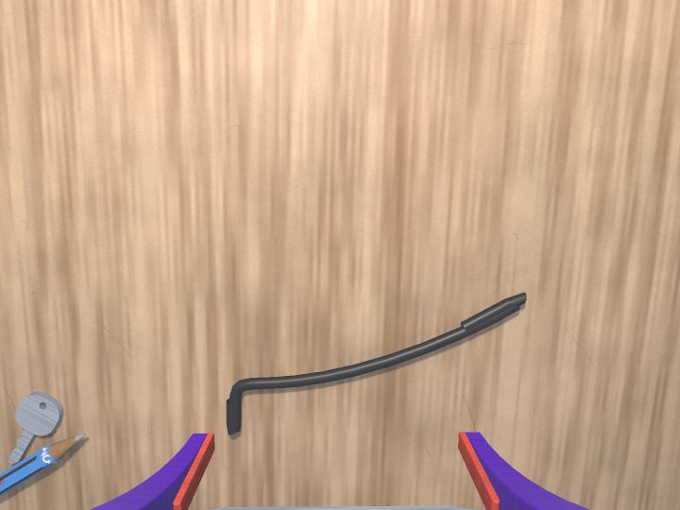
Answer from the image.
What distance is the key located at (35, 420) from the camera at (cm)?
22.8 centimetres
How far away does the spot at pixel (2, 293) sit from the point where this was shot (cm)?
22.1 centimetres
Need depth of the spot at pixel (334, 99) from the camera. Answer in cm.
20.7 centimetres
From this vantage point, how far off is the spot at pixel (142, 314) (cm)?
22.3 centimetres
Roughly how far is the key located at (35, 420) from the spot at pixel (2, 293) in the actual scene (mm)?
70 millimetres
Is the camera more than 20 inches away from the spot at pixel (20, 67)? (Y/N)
N
